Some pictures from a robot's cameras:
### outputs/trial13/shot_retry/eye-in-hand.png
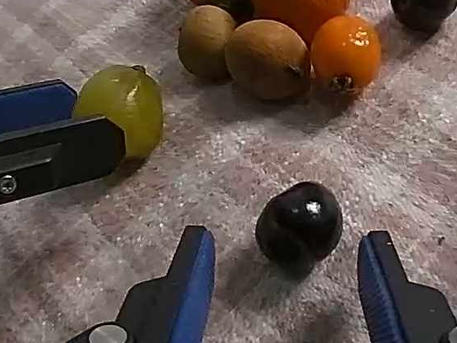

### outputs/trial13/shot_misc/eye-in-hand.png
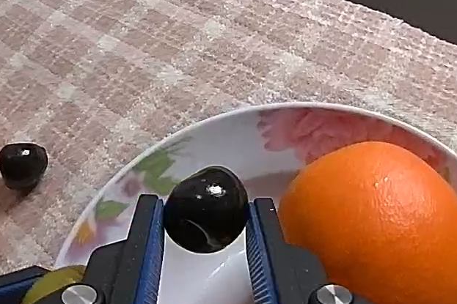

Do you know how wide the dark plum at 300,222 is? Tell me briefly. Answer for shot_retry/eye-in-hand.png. Around 2.5cm, I'd say.
